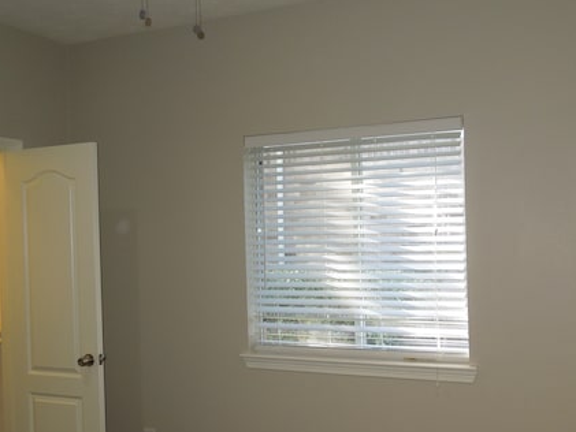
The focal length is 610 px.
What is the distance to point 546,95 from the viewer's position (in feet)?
9.24

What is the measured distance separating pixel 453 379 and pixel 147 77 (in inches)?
98.1

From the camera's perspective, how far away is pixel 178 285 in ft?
11.9

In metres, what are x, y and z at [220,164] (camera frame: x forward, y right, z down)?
(3.54, -0.38, -0.29)

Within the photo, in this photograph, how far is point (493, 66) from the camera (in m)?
2.92

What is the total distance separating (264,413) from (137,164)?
167 centimetres

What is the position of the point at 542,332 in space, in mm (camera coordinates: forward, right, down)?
(2798, 1188, 546)

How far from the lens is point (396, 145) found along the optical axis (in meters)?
3.15

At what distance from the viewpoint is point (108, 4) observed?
3339mm

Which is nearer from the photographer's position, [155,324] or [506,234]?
[506,234]

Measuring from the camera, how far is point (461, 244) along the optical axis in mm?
3003

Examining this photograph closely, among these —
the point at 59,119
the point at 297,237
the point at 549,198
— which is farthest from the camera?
the point at 59,119

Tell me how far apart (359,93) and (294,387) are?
5.33 ft

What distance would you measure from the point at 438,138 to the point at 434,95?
0.22 metres

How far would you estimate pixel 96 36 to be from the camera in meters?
3.86

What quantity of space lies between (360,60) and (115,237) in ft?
6.04

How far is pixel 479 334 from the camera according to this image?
2.92 meters

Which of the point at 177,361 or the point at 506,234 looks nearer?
the point at 506,234

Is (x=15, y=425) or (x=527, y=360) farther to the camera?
(x=15, y=425)

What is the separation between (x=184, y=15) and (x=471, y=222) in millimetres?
1958

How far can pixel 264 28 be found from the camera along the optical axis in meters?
3.45

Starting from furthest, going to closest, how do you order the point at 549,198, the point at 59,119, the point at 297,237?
1. the point at 59,119
2. the point at 297,237
3. the point at 549,198

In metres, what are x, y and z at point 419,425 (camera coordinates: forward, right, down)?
(3.02, 0.66, 1.06)
